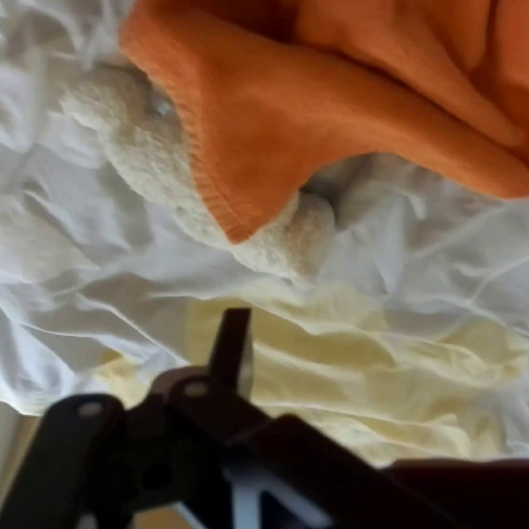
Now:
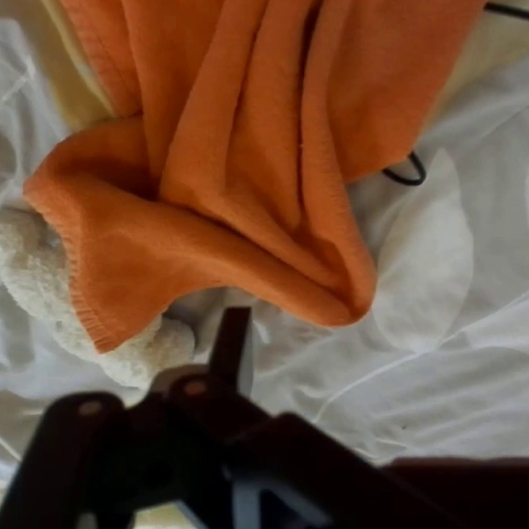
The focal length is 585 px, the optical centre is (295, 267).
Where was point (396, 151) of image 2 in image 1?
out of view
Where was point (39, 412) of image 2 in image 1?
[164, 293]
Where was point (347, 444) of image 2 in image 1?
[503, 323]
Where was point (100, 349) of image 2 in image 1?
[231, 240]
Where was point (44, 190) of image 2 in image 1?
[146, 38]
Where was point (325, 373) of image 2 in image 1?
[489, 249]
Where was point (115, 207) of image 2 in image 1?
[240, 57]
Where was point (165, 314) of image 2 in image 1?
[302, 189]
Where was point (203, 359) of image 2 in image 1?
[343, 237]
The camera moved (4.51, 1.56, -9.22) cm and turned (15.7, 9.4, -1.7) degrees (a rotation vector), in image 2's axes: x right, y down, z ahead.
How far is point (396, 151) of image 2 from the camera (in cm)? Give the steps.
Same point in image 1: out of view, so can't triangulate
Depth ≈ 39.6 cm
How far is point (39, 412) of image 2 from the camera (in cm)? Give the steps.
Same point in image 1: (164, 293)
Lens distortion: small
Corrected for the turn = (164, 293) rotated by (-15.7, -9.4, 1.7) degrees = (44, 460)
Disparity in y = 460 - 412 = 48 px
Pixels from centre = 460 - 267 = 193 px
Depth = (focal length · move down - pixels from centre · move ahead) / disparity = (585 · 1.56 - 193 · (-9.22)) / 48 = (912.6 - (-1779.46)) / 48 = 2692.06 / 48 = 56.1 cm
